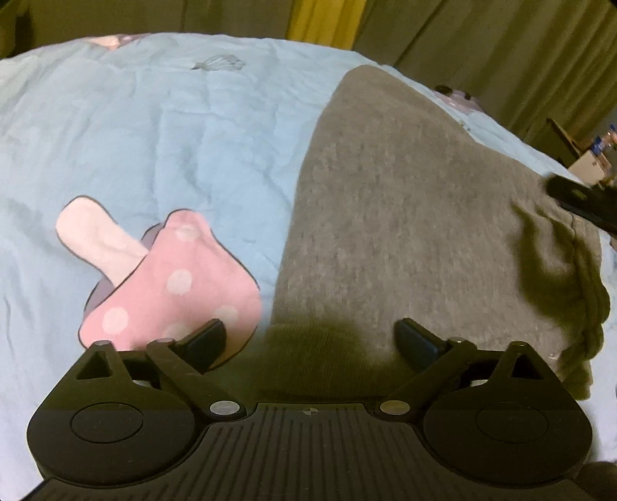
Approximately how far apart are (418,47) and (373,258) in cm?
113.1

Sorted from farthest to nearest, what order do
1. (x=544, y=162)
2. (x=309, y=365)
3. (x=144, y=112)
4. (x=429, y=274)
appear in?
1. (x=544, y=162)
2. (x=144, y=112)
3. (x=429, y=274)
4. (x=309, y=365)

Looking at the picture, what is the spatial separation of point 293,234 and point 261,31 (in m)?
1.019

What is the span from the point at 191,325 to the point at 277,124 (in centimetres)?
18.2

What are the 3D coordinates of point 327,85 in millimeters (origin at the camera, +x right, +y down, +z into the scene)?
(21, -198, 293)

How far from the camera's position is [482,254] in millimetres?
185

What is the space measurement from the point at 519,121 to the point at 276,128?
144.7 cm

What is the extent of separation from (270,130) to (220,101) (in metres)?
0.061

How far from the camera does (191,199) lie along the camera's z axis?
176mm

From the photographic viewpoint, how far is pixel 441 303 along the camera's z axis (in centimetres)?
16.3

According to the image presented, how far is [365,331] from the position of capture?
5.54 inches

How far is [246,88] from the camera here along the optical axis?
250mm

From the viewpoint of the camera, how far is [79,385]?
0.054m

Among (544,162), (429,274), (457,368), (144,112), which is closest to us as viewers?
(457,368)

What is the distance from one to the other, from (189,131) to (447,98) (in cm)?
47.1

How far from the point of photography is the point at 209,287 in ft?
0.503

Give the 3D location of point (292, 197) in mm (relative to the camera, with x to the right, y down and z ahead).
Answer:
(-12, -41, 200)

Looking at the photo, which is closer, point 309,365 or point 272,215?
point 309,365

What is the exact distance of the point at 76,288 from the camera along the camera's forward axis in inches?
4.96

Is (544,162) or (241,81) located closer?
(241,81)

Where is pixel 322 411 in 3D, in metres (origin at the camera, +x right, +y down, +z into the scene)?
(0.003, 0.037, 0.061)

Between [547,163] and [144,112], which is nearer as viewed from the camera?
[144,112]

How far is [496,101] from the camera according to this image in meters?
0.977
